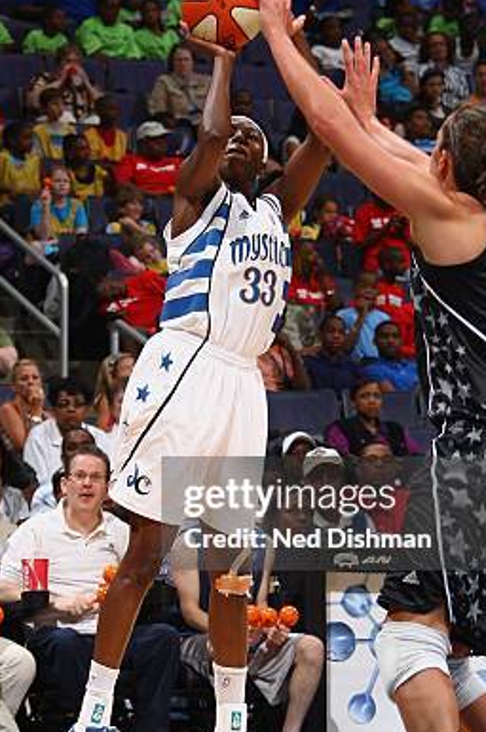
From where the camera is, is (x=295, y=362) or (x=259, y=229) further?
(x=295, y=362)

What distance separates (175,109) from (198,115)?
22cm

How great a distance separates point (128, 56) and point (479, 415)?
12.1m

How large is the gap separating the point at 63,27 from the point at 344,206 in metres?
3.08

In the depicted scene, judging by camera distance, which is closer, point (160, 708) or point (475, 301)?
point (475, 301)

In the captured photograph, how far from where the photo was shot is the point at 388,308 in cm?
1461

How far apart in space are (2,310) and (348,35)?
563cm

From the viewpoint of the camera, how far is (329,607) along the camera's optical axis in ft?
33.8

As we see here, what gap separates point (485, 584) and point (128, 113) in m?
11.5

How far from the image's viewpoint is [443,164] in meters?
6.04

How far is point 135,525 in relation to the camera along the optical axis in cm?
696

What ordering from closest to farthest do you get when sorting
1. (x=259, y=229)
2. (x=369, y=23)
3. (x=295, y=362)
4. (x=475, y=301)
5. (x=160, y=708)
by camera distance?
(x=475, y=301) < (x=259, y=229) < (x=160, y=708) < (x=295, y=362) < (x=369, y=23)

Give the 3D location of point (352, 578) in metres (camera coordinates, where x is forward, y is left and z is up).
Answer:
(10.35, -0.55, -1.07)

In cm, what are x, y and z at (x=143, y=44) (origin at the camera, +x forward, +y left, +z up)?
(1768, 86, 278)

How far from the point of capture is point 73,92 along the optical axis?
1624 cm

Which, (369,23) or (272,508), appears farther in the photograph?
(369,23)

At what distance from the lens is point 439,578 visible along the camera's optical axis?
5.88 meters

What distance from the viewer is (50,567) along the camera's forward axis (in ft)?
33.5

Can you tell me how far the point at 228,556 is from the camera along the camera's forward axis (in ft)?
23.4

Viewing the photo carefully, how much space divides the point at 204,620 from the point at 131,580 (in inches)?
129

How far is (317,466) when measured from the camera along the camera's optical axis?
438 inches

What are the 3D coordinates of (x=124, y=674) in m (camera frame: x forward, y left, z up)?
(9.94, 0.57, -1.49)

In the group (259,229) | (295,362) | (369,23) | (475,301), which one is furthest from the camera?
(369,23)
